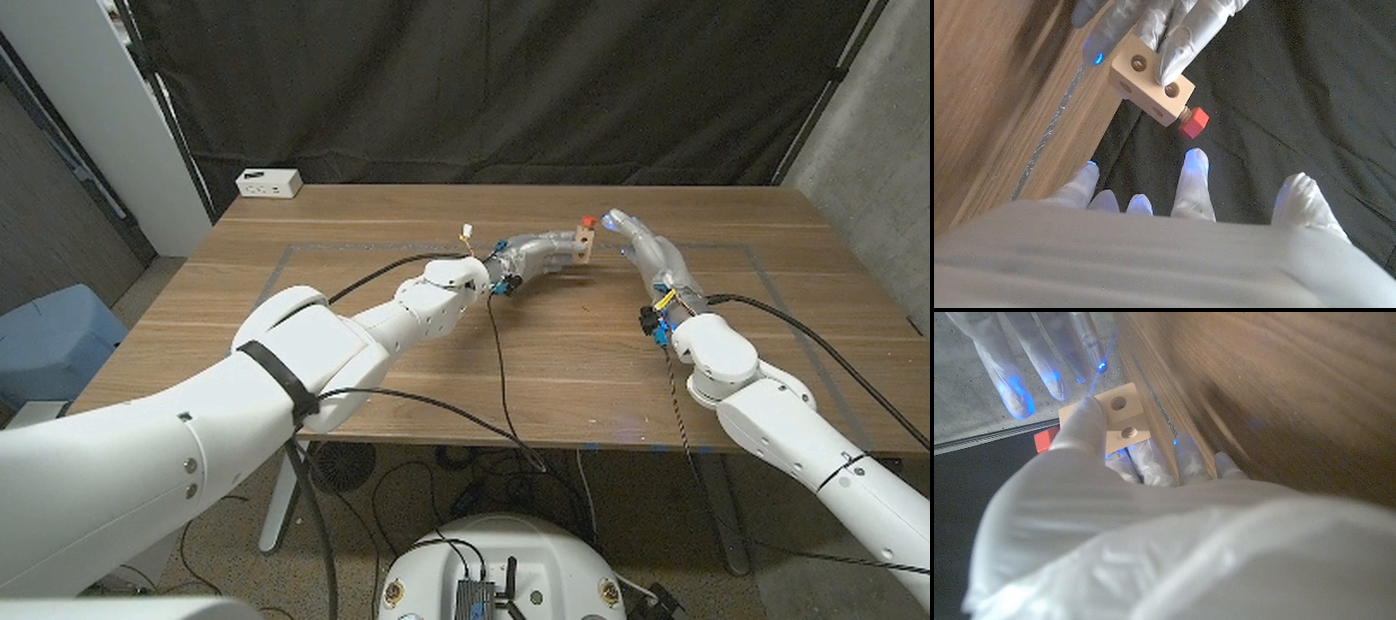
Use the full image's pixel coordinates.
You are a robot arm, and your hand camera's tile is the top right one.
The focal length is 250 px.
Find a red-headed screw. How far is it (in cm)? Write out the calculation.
Location: (1191, 122)
Edges: (1183, 111), (1202, 131)
Size in the image = sqrt((1202 - 1183)^2 + (131 - 111)^2) = 28 px
True size ≈ 2.0 cm
Distance from the camera = focal length * true size / size in the image = 250 * 2.0 / 28 = 17.9 cm
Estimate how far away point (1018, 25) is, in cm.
19.5
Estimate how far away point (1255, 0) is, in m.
0.639
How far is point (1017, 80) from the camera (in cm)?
22.4
